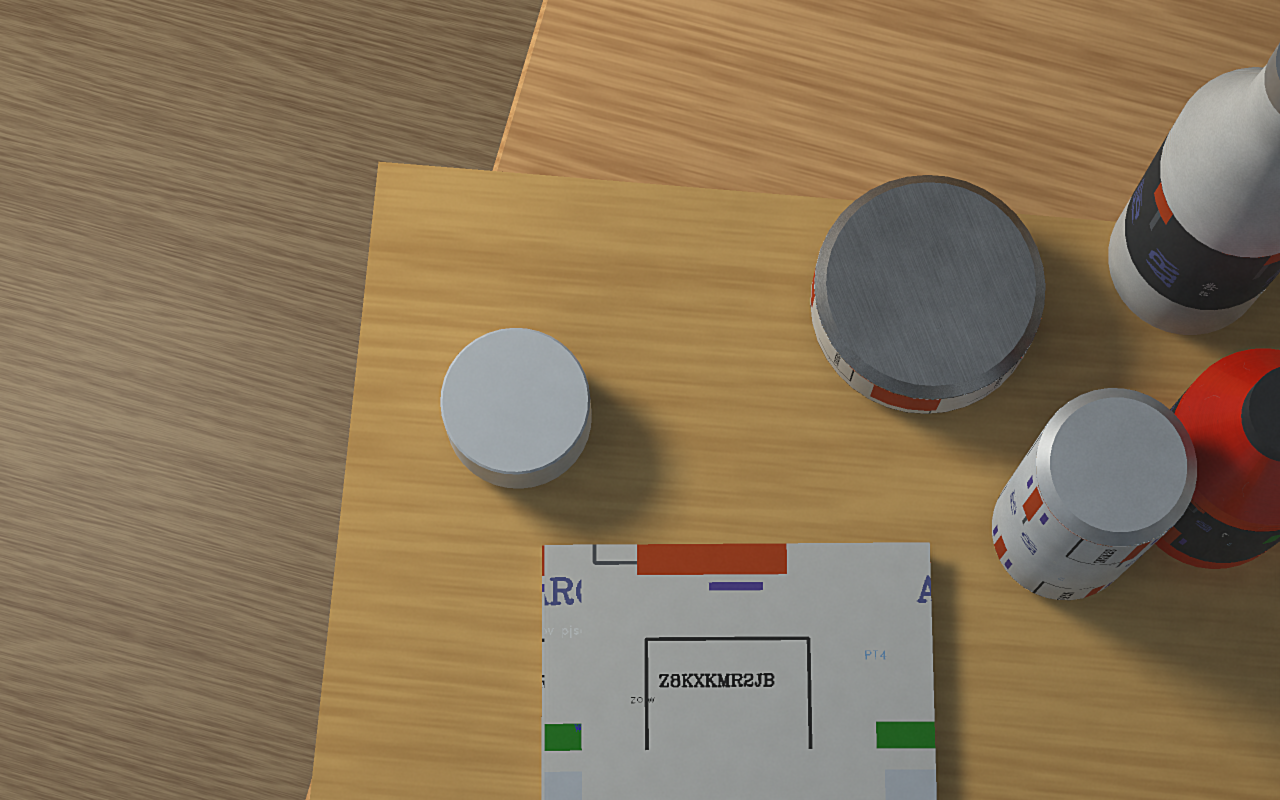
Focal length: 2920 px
Query: How far does the point at x=1217, y=375 lie from the point of view of this shot?
Result: 99.1 cm
Query: What distance separates the can located at x=1094, y=493 from the cylinder located at x=516, y=407?
Result: 22.5 cm
Query: How far is the point at x=1004, y=499 from where the picture was taken?
Result: 104.8 cm
